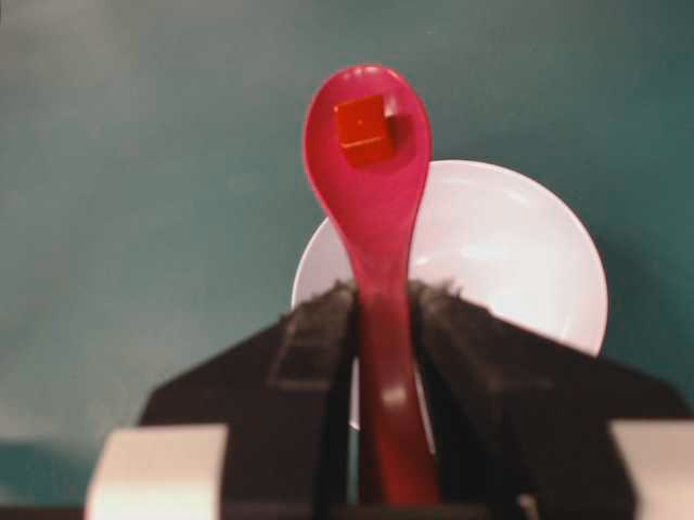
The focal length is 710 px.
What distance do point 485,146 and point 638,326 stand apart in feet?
0.472

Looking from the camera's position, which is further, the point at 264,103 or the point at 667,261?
the point at 264,103

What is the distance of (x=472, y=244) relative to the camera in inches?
15.61

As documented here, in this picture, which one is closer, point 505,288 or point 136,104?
point 505,288

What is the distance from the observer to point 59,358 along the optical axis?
1.467 feet

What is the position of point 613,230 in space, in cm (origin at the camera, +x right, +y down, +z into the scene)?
(15.4, -2.3, 40.2)

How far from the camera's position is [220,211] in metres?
0.466

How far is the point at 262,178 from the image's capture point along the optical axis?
470 mm

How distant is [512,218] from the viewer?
376mm

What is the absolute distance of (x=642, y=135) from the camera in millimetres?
423

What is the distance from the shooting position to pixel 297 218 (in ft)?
1.480

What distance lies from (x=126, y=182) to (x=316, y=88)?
0.149m

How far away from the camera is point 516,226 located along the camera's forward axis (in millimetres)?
377

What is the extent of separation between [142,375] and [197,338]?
4.0 centimetres

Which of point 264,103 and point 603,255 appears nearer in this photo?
point 603,255

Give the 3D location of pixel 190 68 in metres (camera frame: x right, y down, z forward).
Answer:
(-0.114, -0.151, 0.526)

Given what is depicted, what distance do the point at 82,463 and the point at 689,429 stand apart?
0.398 metres
